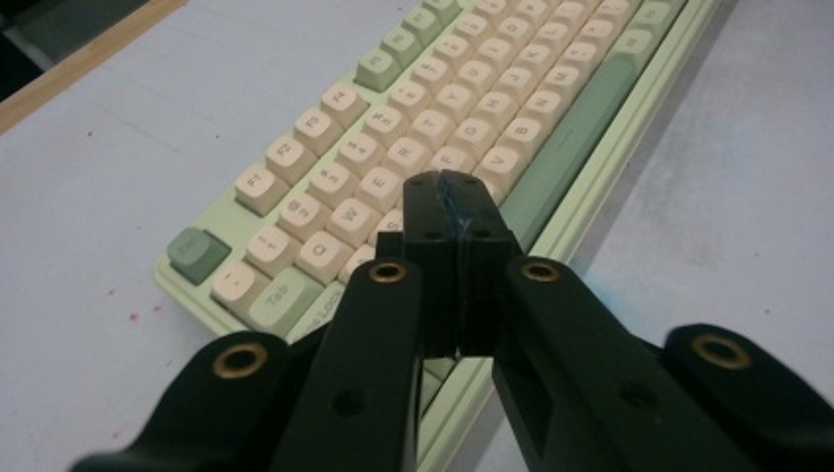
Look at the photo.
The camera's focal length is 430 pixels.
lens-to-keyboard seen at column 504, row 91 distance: 199 mm
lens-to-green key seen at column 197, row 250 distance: 169 mm
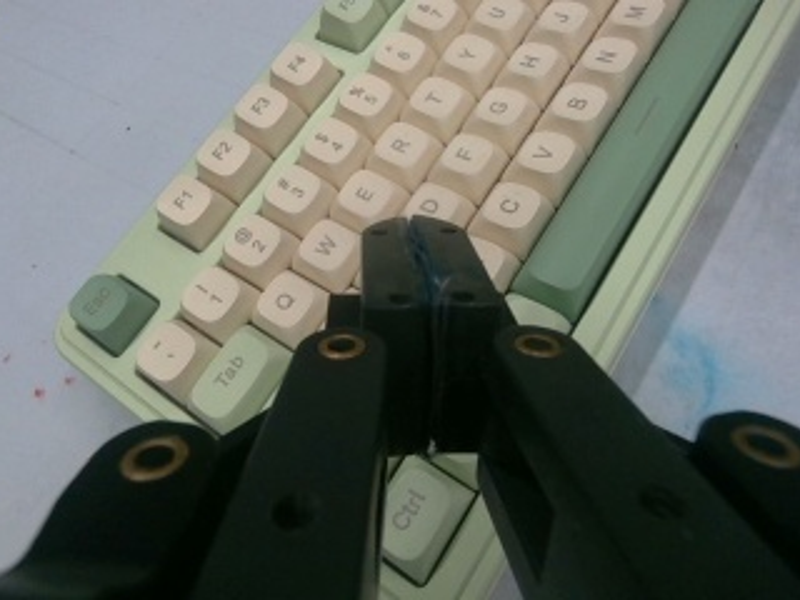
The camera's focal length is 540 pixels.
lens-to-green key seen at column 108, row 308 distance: 150 mm
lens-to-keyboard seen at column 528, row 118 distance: 155 mm
